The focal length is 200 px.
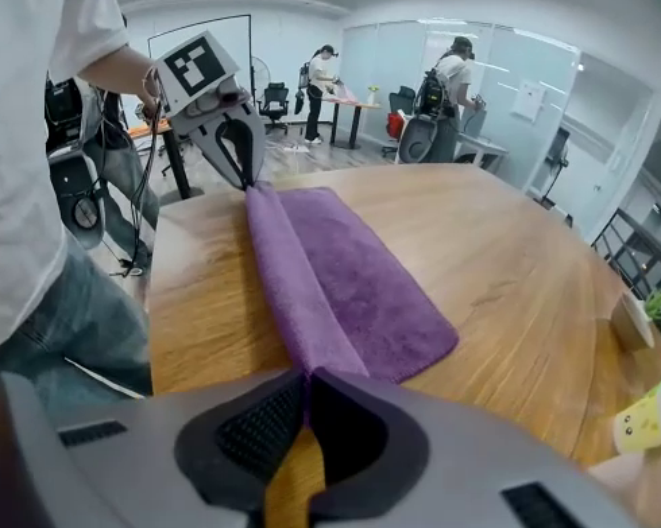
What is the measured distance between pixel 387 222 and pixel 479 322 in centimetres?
17.0

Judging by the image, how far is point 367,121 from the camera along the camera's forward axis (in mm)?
3688

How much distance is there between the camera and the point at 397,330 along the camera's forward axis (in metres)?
0.162

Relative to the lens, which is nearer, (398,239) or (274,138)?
(398,239)

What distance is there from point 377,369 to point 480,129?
276.5cm

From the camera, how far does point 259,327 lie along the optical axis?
153 millimetres

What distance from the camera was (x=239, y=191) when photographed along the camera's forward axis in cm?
30.9

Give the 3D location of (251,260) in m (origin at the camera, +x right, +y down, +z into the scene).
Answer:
(-0.084, -0.004, 0.205)

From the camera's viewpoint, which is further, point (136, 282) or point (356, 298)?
point (136, 282)

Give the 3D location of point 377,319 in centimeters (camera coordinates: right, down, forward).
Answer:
(4.0, 4.8, 16.8)

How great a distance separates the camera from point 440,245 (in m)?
0.259

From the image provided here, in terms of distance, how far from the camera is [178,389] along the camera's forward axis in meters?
0.108

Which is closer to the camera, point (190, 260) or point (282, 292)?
point (282, 292)

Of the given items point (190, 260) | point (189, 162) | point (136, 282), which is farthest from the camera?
point (189, 162)

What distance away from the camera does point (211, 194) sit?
0.977 feet

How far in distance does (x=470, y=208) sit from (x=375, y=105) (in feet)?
11.633

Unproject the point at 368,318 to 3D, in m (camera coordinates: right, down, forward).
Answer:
(0.033, 0.046, 0.168)

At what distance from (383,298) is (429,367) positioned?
71mm

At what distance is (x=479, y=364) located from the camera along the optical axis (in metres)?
0.146

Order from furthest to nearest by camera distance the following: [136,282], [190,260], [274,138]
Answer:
[274,138]
[136,282]
[190,260]

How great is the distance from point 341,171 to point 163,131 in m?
1.717

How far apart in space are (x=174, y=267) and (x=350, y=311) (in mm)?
191

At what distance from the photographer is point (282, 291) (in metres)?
0.156
